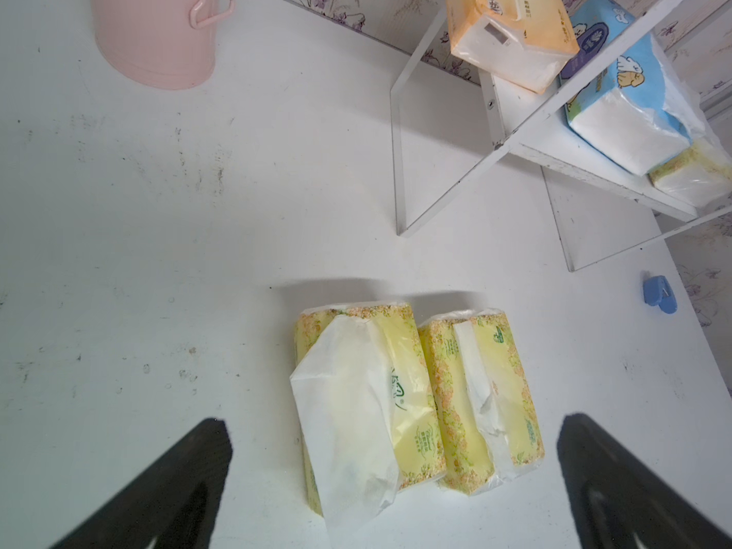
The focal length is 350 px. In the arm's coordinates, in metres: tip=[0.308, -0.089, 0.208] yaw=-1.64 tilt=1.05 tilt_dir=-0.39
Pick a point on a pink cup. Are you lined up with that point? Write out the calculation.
Pink cup: at (154, 0)
Where the gripper would land if lowered vertically: (262, 436)
Offset right in the image: about -0.135 m
Offset up in the image: about 0.258 m
Image right, in the arm's axes = (cos(yaw), sin(yaw)) = (cos(-1.64), sin(-1.64)) = (-0.069, -0.998)
Image up, in the arm's axes = (-sin(yaw), cos(yaw)) = (0.998, -0.069)
Move = offset right * image right + offset up * image up = -0.135 * (-0.069, -0.998) + 0.258 * (0.998, -0.069) = (0.267, 0.117) m
New position = tip + move = (0.308, -0.089) + (0.267, 0.117) = (0.575, 0.028) m
Length of the move = sqrt(0.267^2 + 0.117^2) = 0.292 m
Lined up (within 0.02 m)? 0.292 >= 0.02, so no
